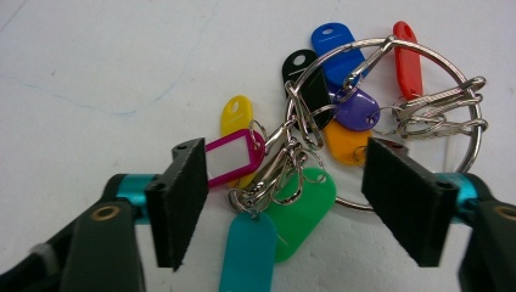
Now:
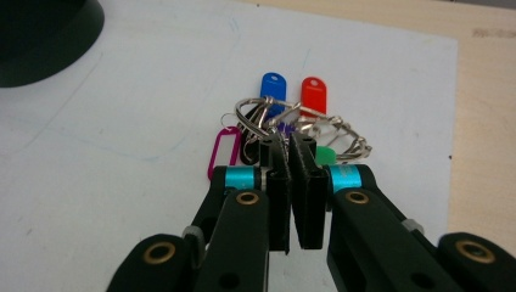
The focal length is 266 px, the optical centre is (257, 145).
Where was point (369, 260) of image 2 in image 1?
on the gripper
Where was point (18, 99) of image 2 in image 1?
out of view
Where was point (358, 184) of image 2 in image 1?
on the gripper
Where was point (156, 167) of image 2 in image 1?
[133, 126]
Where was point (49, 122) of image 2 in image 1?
out of view
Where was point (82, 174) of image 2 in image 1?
[26, 133]
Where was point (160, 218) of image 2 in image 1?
hidden
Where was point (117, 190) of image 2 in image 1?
[77, 157]
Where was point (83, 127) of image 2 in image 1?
[27, 65]
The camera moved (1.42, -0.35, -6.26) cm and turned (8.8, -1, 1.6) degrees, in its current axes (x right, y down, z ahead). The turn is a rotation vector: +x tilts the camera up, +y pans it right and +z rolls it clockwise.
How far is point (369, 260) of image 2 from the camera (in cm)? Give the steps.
Match in image 1: it moves with the camera, so can't triangulate
Depth by eye ≈ 5.3 cm
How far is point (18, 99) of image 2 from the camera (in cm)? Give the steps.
Match in image 1: out of view, so can't triangulate
Depth by eye ≈ 25.5 cm
